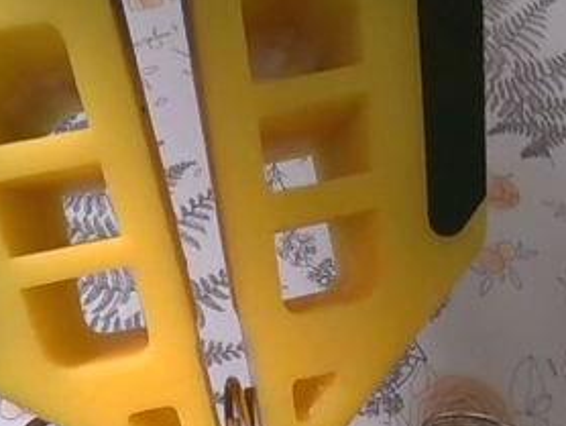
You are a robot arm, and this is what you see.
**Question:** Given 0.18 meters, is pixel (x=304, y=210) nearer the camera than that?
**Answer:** Yes.

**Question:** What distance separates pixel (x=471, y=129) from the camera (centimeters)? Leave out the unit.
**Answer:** 8.3

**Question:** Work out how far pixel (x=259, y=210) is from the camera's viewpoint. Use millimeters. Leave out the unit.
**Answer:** 82

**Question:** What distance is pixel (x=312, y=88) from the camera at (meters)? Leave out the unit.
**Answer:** 0.079

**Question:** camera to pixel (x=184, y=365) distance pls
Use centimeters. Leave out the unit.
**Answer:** 8.5

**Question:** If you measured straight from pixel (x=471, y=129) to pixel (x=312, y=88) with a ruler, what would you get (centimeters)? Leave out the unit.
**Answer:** 1.7

